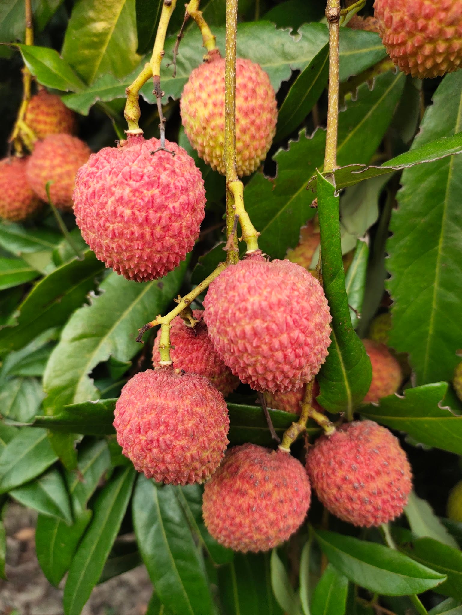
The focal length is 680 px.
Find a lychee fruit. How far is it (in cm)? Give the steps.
Pixel: (140, 206)
Endpoints: (137, 136), (143, 280)
Span in the image = sqrt((143 - 137)^2 + (280 - 136)^2) = 144 px
Real span: about 3.4 cm
Depth = focal length * real span / span in the image = 680 * 3.4 / 144 = 16.1 cm
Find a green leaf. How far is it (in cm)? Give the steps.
Pixel: (344, 340)
Endpoints: (320, 174), (348, 414)
Span in the image = sqrt((348 - 320)^2 + (414 - 174)^2) = 242 px
Real span: about 6.2 cm
Depth = focal length * real span / span in the image = 680 * 6.2 / 242 = 17.4 cm
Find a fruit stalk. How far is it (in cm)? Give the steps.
Pixel: (304, 419)
Endpoints: (285, 452), (313, 378)
Span in the image = sqrt((313 - 285)^2 + (452 - 378)^2) = 79 px
Real span: about 2.2 cm
Depth = focal length * real span / span in the image = 680 * 2.2 / 79 = 18.9 cm
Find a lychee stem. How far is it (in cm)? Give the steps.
Pixel: (175, 313)
Endpoints: (159, 353), (221, 262)
Span in the image = sqrt((221 - 159)^2 + (353 - 262)^2) = 110 px
Real span: about 2.7 cm
Depth = focal length * real span / span in the image = 680 * 2.7 / 110 = 16.7 cm
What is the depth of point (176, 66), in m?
0.21
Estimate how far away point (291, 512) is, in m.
0.18
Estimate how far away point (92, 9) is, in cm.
22.8
